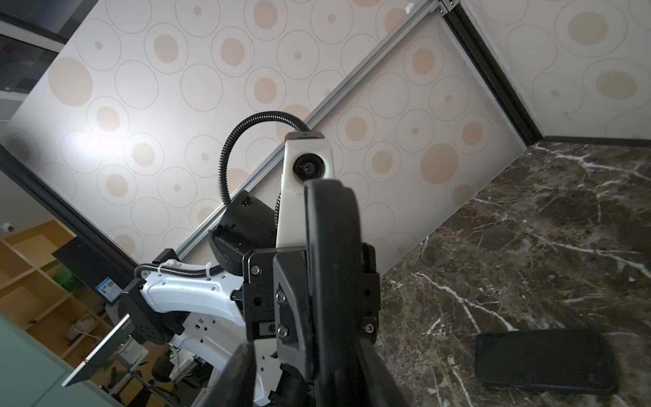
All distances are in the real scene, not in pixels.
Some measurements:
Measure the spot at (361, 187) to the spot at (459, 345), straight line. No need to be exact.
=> ~41 cm
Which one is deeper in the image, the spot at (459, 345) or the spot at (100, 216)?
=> The spot at (100, 216), it's more distant.
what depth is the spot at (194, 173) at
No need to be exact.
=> 69 cm, roughly.
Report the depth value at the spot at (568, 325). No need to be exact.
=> It's 40 cm away.
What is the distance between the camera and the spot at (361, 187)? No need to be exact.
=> Roughly 76 cm.
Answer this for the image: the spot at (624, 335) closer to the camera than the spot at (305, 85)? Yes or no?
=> yes
